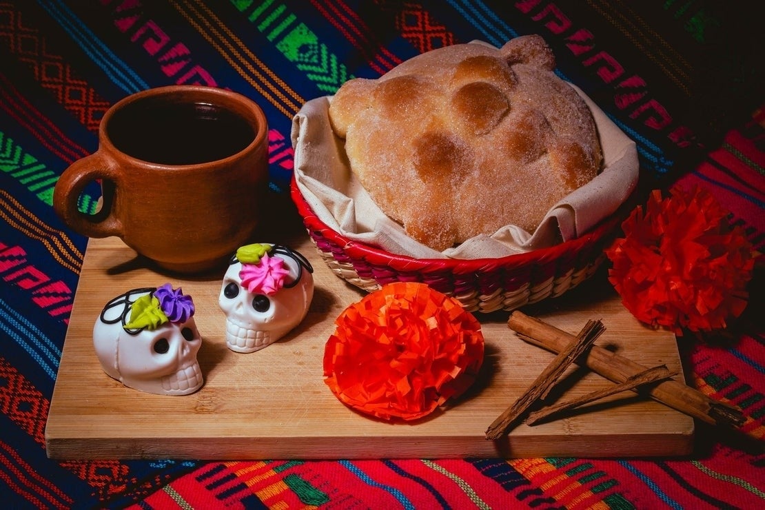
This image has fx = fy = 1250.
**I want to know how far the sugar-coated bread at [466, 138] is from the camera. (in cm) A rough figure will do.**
77 cm.

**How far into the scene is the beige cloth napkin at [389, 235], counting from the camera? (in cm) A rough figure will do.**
Roughly 74 cm.

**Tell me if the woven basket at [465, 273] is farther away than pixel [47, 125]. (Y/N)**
N

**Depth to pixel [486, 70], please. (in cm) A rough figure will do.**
Somewhere near 78 cm.

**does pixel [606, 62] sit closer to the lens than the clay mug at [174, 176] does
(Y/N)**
N

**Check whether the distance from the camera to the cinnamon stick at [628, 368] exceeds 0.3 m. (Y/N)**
Y

